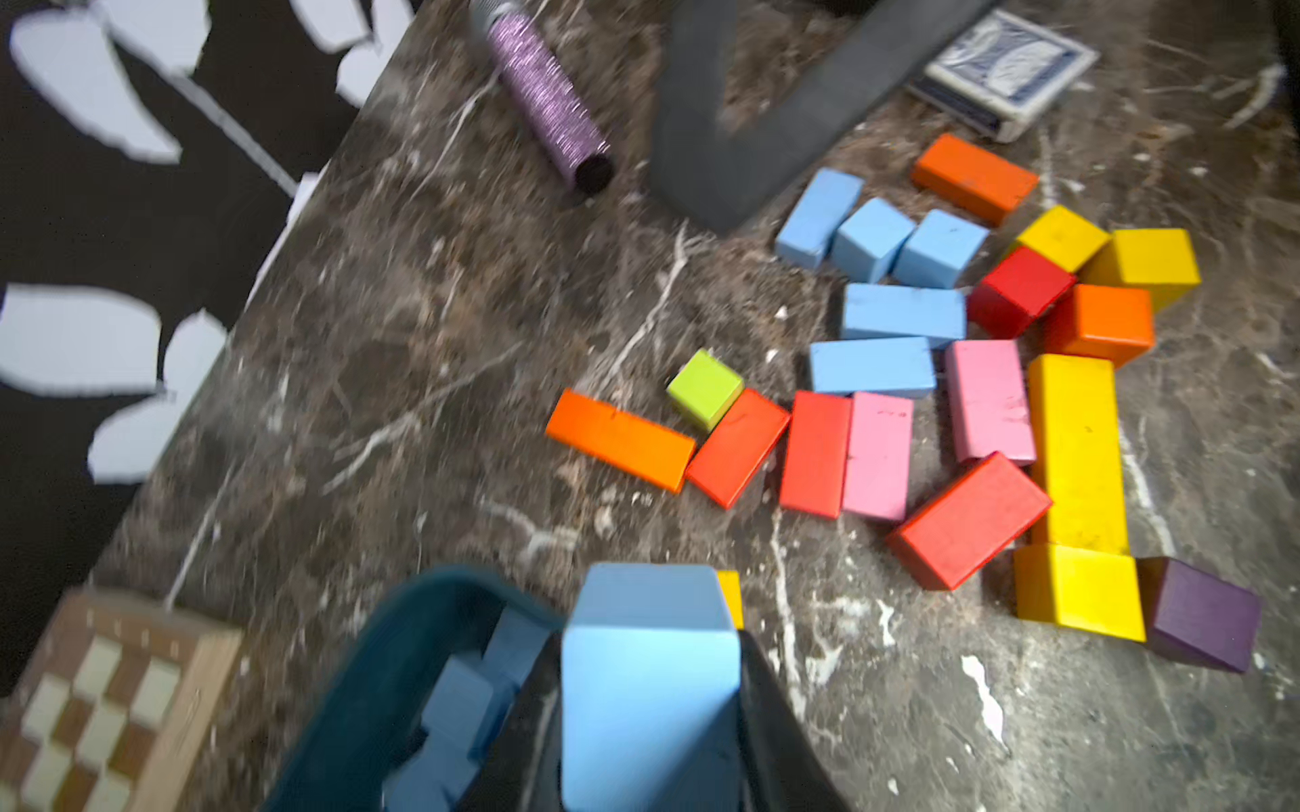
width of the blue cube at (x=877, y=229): 35 mm
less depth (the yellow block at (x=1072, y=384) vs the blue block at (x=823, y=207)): the yellow block
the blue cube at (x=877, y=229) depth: 260 mm
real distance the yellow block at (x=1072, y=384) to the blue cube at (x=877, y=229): 119 mm
